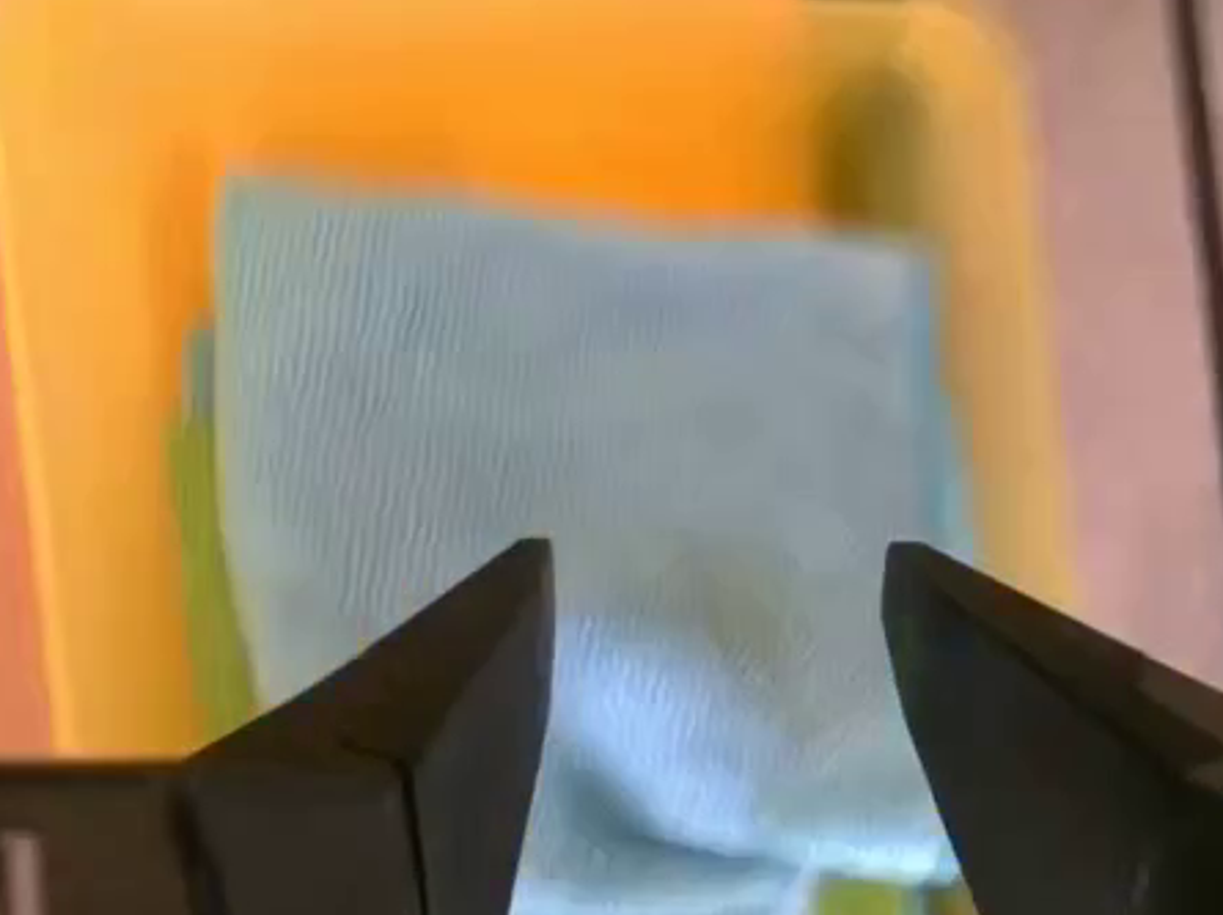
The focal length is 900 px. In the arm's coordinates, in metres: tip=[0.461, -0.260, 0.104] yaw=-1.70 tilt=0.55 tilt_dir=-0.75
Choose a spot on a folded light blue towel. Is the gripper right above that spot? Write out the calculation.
Folded light blue towel: at (622, 452)
Spot straight below the gripper: (595, 583)
Gap right in the picture ~ 0.006 m
Gap up in the picture ~ 0.022 m
Picture right, in the arm's axes = (cos(yaw), sin(yaw)) = (cos(-1.70), sin(-1.70)) = (-0.129, -0.992)
Picture up, in the arm's axes = (-sin(yaw), cos(yaw)) = (0.992, -0.129)
Move = gap right * picture right + gap up * picture up = 0.006 * (-0.129, -0.992) + 0.022 * (0.992, -0.129) = (0.021, -0.009) m
Target = tip + move = (0.461, -0.260) + (0.021, -0.009) = (0.482, -0.269) m
Distance to move = sqrt(0.021**2 + (-0.009)**2) = 0.023 m
Lined up (within 0.02 m)? 0.023 >= 0.02, so no
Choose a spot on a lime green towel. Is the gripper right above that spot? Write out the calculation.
Lime green towel: at (199, 575)
Spot straight below the gripper: (595, 583)
Gap right in the picture ~ -0.067 m
Gap up in the picture ~ -0.002 m
Picture right, in the arm's axes = (cos(yaw), sin(yaw)) = (cos(-1.70), sin(-1.70)) = (-0.129, -0.992)
Picture up, in the arm's axes = (-sin(yaw), cos(yaw)) = (0.992, -0.129)
Move = gap right * picture right + gap up * picture up = -0.067 * (-0.129, -0.992) + (-0.002) * (0.992, -0.129) = (0.007, 0.067) m
Target = tip + move = (0.461, -0.260) + (0.007, 0.067) = (0.468, -0.193) m
Distance to move = sqrt(0.007**2 + 0.067**2) = 0.067 m
Lined up (within 0.02 m)? 0.067 >= 0.02, so no
